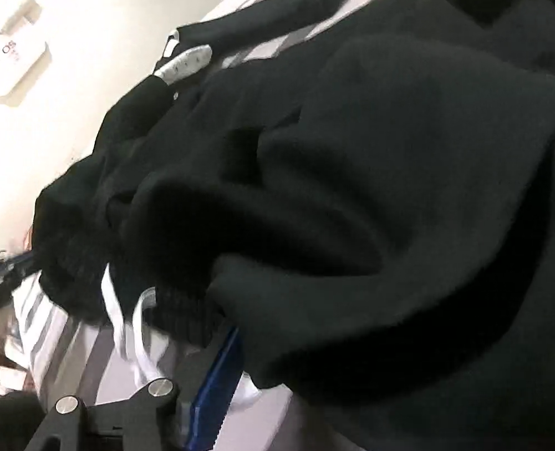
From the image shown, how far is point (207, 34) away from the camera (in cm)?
39.9

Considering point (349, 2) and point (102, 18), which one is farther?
point (102, 18)

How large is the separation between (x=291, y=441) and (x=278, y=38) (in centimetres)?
41.0

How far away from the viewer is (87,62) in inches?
70.39

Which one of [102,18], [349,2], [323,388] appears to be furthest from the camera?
[102,18]

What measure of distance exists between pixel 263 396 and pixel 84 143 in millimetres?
2264

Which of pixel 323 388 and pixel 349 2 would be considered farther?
pixel 349 2

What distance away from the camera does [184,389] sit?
2.87 inches

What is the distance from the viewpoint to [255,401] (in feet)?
0.435

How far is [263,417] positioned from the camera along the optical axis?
12.7 centimetres

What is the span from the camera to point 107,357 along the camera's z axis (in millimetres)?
211

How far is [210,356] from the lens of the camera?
8.3cm

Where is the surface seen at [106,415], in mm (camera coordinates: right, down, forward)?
(-44, 45, 67)

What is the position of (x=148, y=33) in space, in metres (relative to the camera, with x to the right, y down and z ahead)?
(-0.961, -1.323, 2.020)

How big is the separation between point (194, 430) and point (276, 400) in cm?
7.2

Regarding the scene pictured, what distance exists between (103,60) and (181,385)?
2.398 m

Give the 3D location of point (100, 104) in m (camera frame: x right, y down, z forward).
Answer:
(-1.189, -0.770, 1.935)

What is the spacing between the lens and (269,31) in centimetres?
37.9

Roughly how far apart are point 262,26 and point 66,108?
197.9 cm

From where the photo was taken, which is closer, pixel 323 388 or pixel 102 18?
pixel 323 388

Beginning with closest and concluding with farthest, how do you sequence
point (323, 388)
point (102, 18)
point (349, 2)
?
point (323, 388)
point (349, 2)
point (102, 18)

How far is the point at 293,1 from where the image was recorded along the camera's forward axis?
36.1cm

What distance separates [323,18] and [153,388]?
0.400 meters
